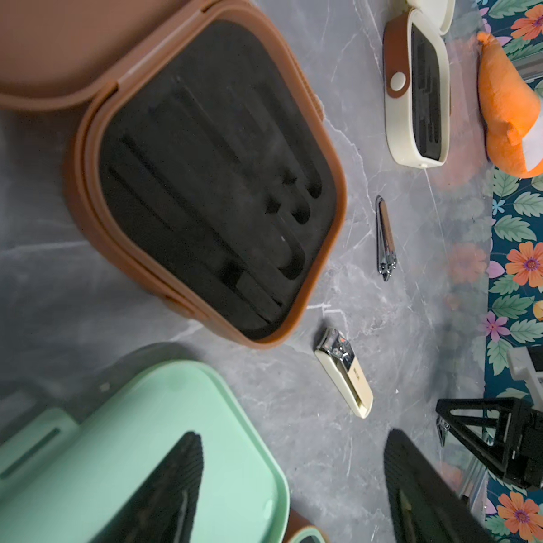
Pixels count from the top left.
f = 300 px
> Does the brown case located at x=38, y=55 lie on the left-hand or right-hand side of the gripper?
Left.
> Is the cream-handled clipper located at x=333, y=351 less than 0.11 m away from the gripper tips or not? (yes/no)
Yes.
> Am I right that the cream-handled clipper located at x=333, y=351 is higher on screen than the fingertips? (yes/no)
Yes.
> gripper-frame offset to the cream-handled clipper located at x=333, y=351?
Right: 0.8 in, then down: 1.4 in, then forward: 3.2 in.
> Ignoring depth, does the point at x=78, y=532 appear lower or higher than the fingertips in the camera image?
Lower.
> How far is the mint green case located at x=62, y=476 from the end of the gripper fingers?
Roughly 2.9 in.
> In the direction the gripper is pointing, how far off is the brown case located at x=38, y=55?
Roughly 1.0 in.
